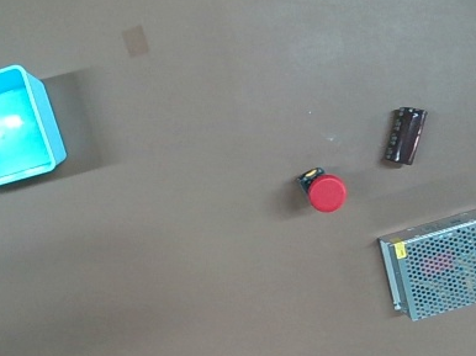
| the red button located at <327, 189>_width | 3.9 cm |
